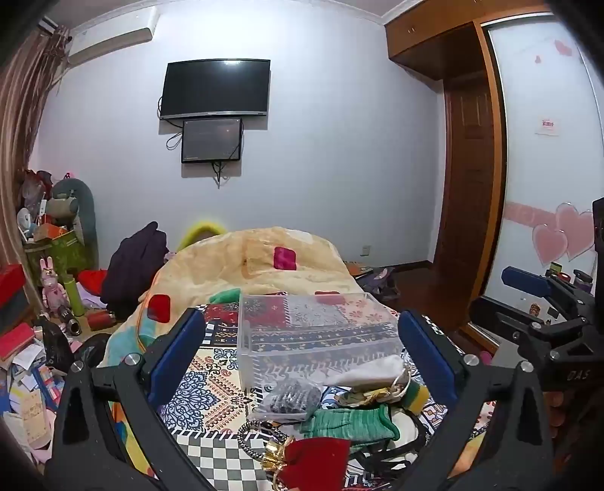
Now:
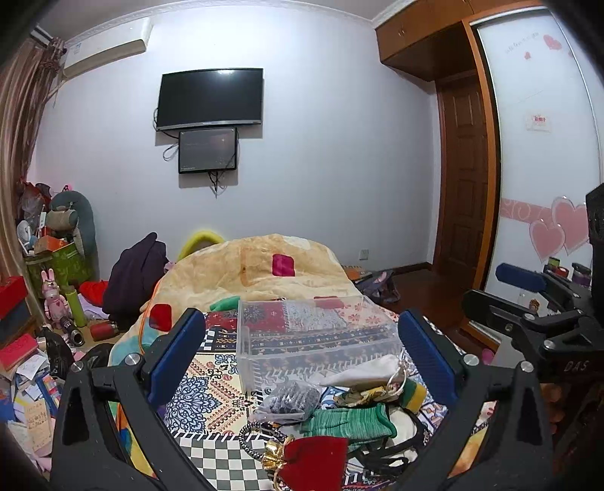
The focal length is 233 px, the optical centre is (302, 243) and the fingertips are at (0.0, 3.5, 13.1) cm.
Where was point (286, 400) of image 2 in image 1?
[287, 399]
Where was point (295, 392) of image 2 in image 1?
[296, 391]
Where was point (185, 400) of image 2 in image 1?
[182, 396]
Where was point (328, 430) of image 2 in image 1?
[329, 431]
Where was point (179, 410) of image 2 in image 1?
[176, 406]
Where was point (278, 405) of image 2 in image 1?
[278, 403]
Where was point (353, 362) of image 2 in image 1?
[355, 360]
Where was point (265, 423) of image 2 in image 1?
[265, 422]
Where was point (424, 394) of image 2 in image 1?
[427, 396]
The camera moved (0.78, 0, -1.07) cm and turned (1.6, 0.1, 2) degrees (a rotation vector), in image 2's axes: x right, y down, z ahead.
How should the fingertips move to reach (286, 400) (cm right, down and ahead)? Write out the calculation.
Match in image 1: (287, 399)
Lens distortion: too large to triangulate
Depth ~ 23.6 cm
Right of the camera ~ -1.9 cm
Down from the camera ~ 19.1 cm
From the fingertips = (right, down, depth) - fingertips = (-1.9, 19.1, 23.6) - (0.0, 3.5, 13.1) = (-1.9, 15.6, 10.5) cm
Between the fingers? no
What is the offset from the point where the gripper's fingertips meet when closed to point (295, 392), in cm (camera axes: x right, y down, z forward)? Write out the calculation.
Match in image 1: (296, 391)
Lens distortion: too large to triangulate
Depth ~ 25.3 cm
Right of the camera ~ -1.0 cm
Down from the camera ~ 19.0 cm
From the fingertips = (right, down, depth) - fingertips = (-1.0, 19.0, 25.3) - (0.0, 3.5, 13.1) = (-1.0, 15.5, 12.2) cm
Between the fingers? no
